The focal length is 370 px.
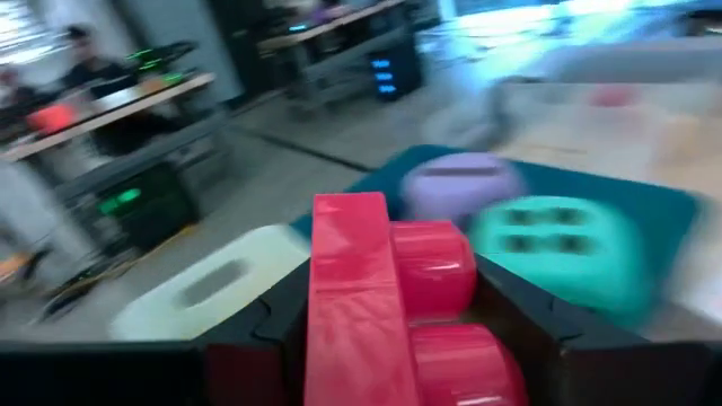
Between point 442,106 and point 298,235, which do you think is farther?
point 442,106

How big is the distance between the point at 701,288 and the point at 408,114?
125.95 inches

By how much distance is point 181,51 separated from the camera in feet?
9.402

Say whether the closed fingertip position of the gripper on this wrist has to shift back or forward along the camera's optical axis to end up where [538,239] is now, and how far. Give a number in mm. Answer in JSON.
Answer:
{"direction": "forward", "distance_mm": 98}

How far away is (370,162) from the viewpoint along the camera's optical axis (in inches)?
105.61

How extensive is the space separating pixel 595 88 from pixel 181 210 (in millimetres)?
2695

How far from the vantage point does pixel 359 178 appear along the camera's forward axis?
2521 mm

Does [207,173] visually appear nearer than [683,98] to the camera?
No

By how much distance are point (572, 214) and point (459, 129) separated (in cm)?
23.8

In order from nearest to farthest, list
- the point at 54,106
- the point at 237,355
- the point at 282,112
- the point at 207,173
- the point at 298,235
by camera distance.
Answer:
the point at 237,355
the point at 298,235
the point at 54,106
the point at 207,173
the point at 282,112

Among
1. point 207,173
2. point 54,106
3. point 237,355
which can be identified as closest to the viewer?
point 237,355

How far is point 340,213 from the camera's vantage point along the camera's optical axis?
9.1cm

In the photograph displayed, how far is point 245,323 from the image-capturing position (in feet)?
0.209

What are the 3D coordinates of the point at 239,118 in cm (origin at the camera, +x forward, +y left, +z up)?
(457.2, 155.1, 109.7)

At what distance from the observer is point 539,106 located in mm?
435

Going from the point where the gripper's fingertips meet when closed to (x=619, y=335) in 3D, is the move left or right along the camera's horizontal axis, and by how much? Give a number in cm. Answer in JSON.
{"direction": "right", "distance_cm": 3.3}

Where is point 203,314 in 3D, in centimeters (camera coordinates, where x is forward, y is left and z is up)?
(29.9, 13.1, -8.8)

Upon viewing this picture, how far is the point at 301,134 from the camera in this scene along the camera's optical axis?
3.653 metres

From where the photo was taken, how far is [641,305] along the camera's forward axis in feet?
0.580

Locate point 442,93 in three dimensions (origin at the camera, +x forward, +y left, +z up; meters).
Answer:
(3.519, -0.765, 1.094)

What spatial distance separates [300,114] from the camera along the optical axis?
424.7cm

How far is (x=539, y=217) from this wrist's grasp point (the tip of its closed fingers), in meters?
0.150

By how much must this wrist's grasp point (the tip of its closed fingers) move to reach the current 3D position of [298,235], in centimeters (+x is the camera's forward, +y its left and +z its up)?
(21.8, 6.8, -0.7)

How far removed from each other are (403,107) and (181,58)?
6.453 ft

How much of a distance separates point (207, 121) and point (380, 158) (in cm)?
136.3

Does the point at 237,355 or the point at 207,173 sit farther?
the point at 207,173

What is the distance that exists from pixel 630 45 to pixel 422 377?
588mm
